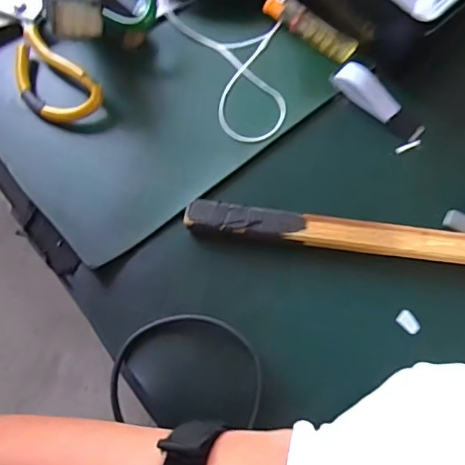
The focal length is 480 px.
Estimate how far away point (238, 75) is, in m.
0.404
